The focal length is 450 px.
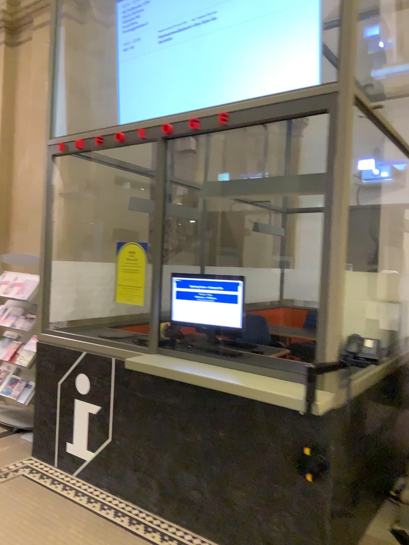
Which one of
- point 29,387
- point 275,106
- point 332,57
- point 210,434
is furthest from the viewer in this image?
point 29,387

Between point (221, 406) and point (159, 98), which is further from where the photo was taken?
point (159, 98)

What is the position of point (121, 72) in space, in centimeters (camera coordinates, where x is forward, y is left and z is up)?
(370, 67, 159)

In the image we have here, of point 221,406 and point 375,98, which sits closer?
point 221,406

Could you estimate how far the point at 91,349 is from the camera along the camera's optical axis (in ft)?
10.4

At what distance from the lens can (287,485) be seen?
2.33 m

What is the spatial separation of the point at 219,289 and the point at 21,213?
303 centimetres

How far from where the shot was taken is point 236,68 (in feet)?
10.1

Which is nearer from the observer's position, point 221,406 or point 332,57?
point 332,57

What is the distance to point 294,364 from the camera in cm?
257

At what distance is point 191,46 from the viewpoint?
3.29m

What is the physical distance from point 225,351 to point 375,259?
1.09m

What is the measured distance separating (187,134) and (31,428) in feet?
8.63

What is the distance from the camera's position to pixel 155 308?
9.68 feet

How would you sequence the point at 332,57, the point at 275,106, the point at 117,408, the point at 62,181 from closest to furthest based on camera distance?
the point at 332,57 → the point at 275,106 → the point at 117,408 → the point at 62,181

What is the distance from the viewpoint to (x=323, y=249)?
2246 mm

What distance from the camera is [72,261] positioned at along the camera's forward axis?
391 centimetres

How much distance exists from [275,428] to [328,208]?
1171mm

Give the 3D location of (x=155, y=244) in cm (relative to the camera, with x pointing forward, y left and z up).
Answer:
(291, 31, 14)

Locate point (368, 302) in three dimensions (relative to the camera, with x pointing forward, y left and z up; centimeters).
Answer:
(281, -102, -22)

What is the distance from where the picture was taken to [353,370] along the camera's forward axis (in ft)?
7.84

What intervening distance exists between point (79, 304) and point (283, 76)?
2.47 m

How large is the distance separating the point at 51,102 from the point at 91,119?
96 centimetres
